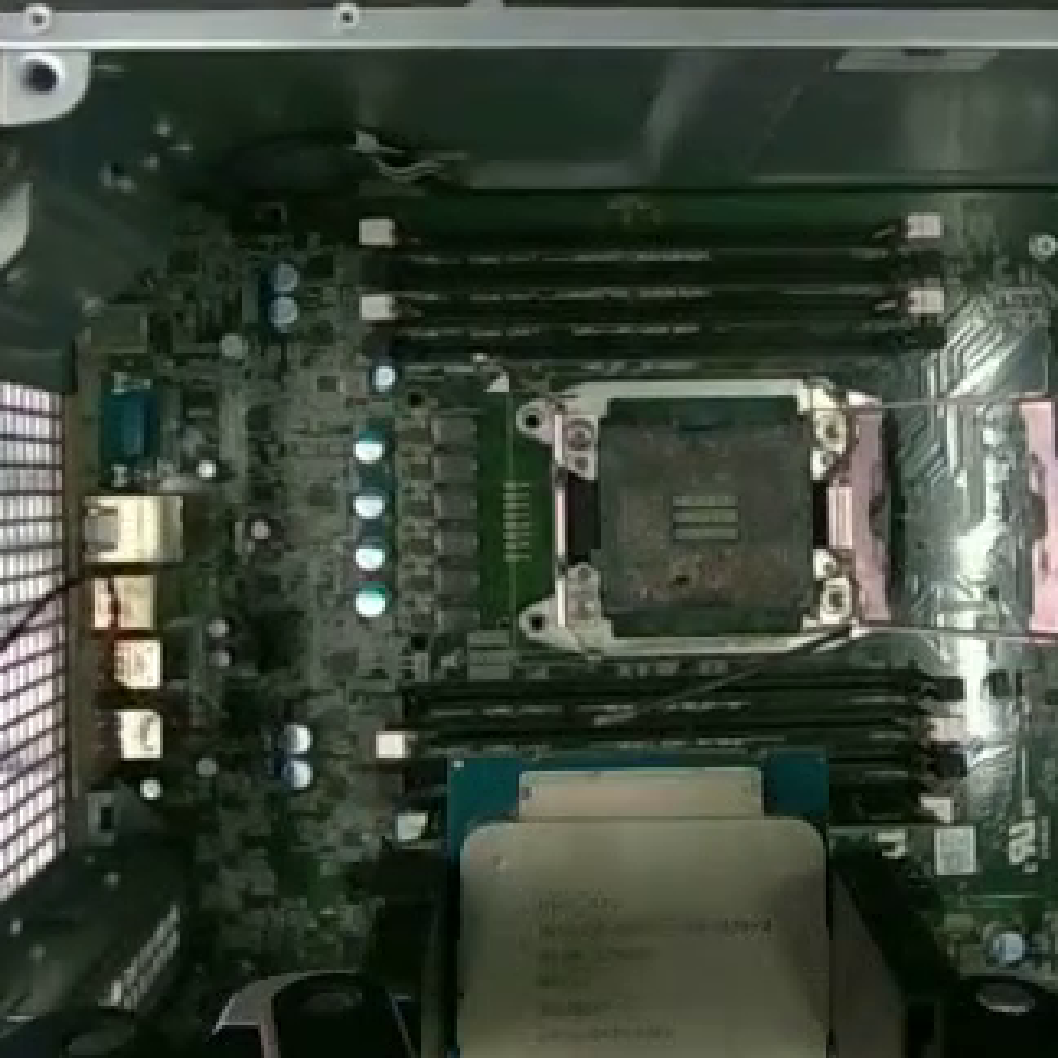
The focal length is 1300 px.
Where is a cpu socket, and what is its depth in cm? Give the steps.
Pixel: (716, 504)
Opposite edges: (558, 519), (881, 514)
Size in the image = sqrt((881 - 558)^2 + (519 - 514)^2) = 323 px
Real size ≈ 8.9 cm
Depth = focal length * real size / size in the image = 1300 * 8.9 / 323 = 35.8 cm
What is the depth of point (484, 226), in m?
0.361
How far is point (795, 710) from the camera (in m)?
0.356
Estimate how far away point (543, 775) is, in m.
0.152
